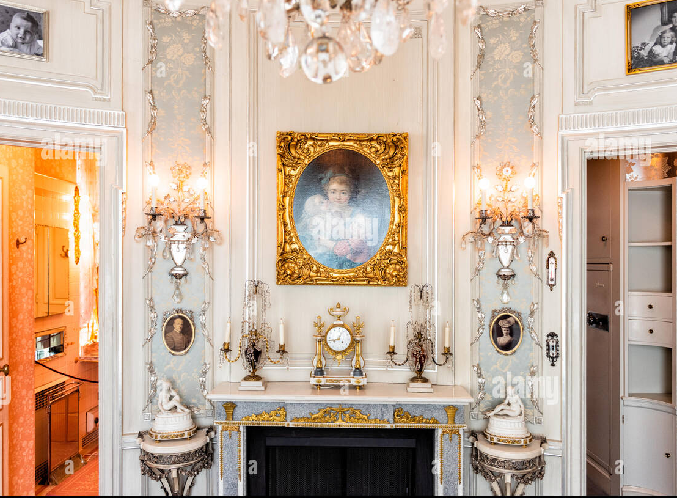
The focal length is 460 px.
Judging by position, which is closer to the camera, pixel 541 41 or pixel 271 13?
pixel 271 13

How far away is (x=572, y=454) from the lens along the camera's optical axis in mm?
2850

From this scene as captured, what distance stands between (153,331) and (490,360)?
2.24 meters

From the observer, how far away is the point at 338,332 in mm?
2998

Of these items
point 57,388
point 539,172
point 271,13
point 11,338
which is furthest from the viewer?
point 57,388

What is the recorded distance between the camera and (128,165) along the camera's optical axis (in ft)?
9.93

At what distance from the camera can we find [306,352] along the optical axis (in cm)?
308

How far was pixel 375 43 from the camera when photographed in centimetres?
118

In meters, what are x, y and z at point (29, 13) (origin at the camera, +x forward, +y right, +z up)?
(2.84, -1.89, 1.44)

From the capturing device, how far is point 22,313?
3.78 metres

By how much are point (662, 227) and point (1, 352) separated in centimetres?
524

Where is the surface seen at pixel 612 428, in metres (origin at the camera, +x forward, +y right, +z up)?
(3.75, 2.29, -1.50)

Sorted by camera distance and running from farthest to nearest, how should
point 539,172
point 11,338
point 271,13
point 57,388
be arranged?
point 57,388 > point 11,338 > point 539,172 > point 271,13

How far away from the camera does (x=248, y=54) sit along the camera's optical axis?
10.3 ft

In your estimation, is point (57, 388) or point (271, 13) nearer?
point (271, 13)

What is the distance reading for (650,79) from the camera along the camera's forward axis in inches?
108

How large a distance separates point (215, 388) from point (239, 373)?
0.19 metres

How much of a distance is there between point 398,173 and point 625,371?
2.53m

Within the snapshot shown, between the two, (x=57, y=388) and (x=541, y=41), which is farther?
(x=57, y=388)

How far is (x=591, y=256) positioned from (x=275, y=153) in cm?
291

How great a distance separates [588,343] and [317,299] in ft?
8.91

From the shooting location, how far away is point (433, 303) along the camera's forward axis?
9.96 ft

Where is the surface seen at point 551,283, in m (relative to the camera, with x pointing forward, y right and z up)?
(2.90, 1.37, -0.22)
